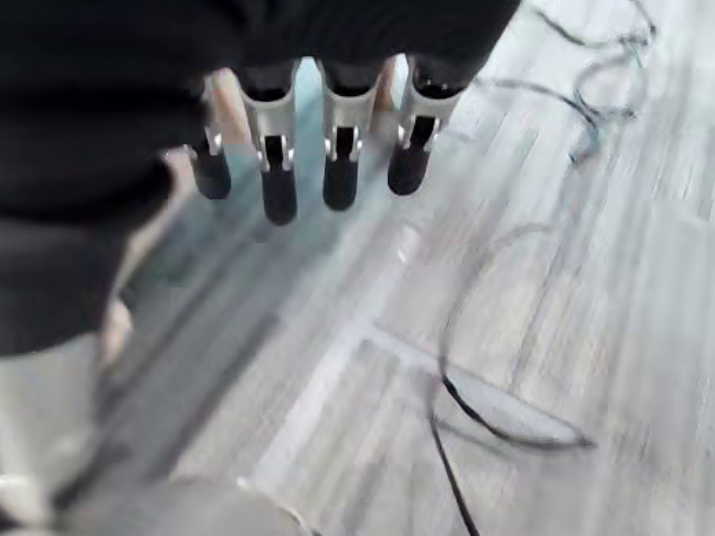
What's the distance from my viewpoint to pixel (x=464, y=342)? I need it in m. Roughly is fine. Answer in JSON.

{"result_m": 0.62}

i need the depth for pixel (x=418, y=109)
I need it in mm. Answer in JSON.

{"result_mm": 151}

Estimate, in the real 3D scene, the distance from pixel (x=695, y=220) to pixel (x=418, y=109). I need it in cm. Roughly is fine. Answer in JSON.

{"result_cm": 84}

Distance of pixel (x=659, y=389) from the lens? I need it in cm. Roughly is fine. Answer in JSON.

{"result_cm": 62}

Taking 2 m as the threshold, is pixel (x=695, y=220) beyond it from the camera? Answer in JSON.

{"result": false}

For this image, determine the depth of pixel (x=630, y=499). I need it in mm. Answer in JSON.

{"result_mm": 541}

